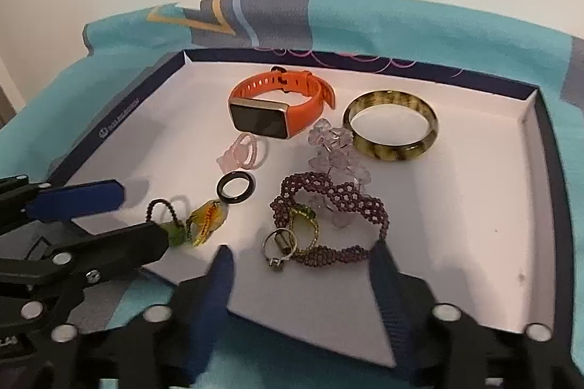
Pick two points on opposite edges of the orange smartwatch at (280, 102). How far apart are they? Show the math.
True span ≈ 6.9 cm
Edge pixels: (233, 123), (327, 83)
Span in the image = √((327 - 233)² + (123 - 83)²) = 102 px
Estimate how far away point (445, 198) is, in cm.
16.2
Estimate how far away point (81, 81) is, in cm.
36.3
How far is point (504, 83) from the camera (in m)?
0.182
